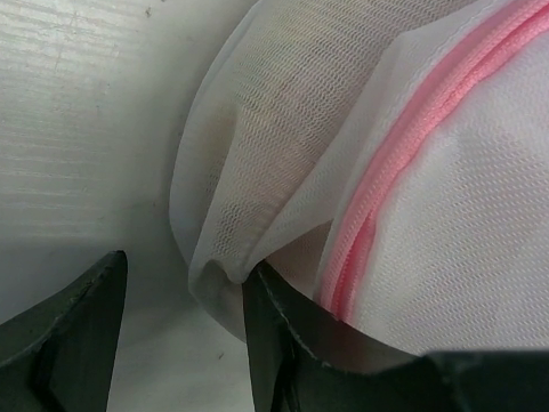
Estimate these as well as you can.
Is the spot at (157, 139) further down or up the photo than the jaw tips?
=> up
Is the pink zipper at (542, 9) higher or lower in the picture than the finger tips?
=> higher
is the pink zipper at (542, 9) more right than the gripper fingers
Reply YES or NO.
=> YES
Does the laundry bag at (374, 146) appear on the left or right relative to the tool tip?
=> right
